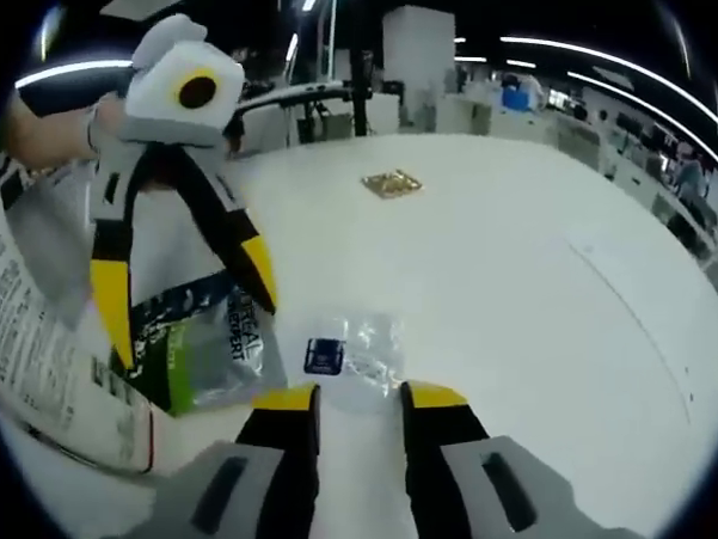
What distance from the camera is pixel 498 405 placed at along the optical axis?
0.350 ft

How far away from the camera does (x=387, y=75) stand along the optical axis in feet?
10.12

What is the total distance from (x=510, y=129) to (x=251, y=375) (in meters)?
2.78

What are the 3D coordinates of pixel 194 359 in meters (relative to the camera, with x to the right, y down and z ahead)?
(-0.107, 0.057, 0.131)

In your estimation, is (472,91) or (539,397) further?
(472,91)

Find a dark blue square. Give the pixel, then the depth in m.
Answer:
[324, 356], 0.138 m

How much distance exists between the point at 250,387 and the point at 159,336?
93mm

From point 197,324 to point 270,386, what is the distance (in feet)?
0.26

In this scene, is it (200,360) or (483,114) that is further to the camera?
(483,114)

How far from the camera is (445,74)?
2882mm

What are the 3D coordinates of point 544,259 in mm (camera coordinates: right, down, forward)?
(174, -10, 192)

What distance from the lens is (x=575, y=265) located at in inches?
7.22

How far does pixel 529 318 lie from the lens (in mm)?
147

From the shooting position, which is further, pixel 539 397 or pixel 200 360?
pixel 200 360

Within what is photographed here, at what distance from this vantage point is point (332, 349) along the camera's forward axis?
0.14 meters

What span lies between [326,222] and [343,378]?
16.0cm

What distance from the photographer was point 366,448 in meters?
0.10

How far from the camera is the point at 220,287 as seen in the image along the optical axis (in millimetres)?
180

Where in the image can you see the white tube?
(32,345)
